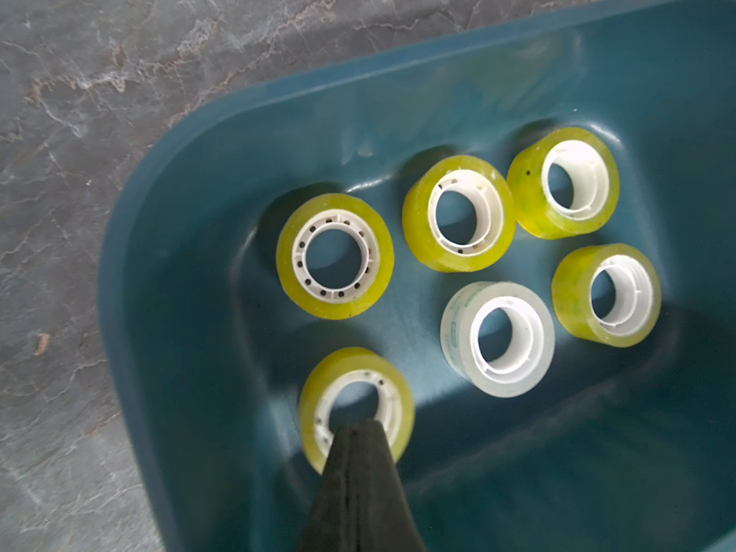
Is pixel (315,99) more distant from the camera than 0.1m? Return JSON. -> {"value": false}
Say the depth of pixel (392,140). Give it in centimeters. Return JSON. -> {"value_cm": 12.8}
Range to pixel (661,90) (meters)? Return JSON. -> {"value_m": 0.148}
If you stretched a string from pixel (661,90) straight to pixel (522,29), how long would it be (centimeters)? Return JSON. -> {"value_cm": 11.0}
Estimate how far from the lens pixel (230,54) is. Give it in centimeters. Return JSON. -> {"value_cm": 13.8}
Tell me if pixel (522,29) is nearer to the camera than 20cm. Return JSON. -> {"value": true}
